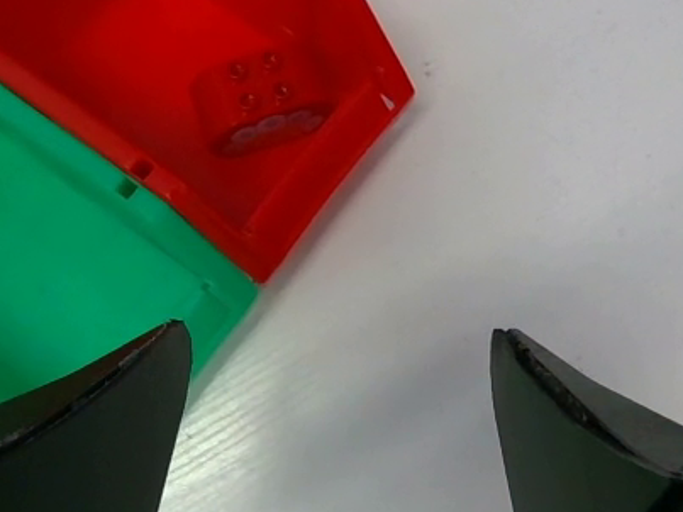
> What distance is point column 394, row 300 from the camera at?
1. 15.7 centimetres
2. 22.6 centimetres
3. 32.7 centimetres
3. 32.7 centimetres
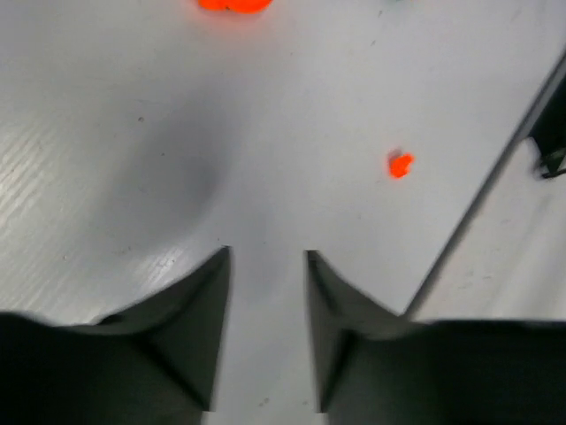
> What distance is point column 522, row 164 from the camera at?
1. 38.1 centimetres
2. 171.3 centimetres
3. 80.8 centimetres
1. 38.1 centimetres
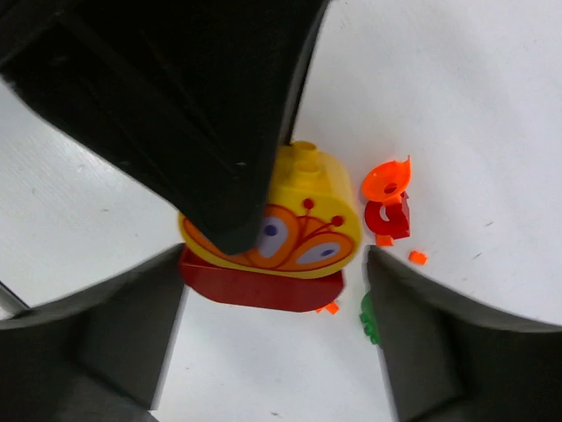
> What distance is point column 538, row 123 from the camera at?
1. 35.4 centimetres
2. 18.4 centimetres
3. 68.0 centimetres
1. 35.4 centimetres
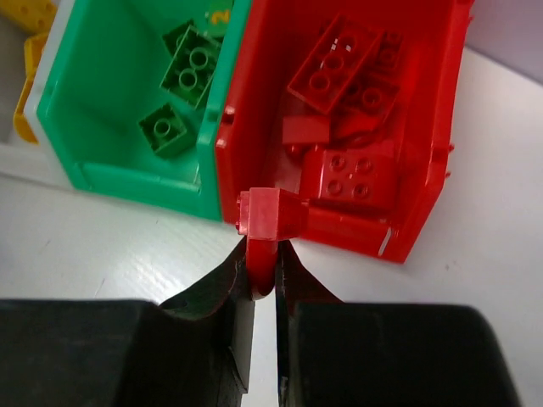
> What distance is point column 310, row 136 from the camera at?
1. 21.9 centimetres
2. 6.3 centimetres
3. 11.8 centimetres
1. 21.9 centimetres
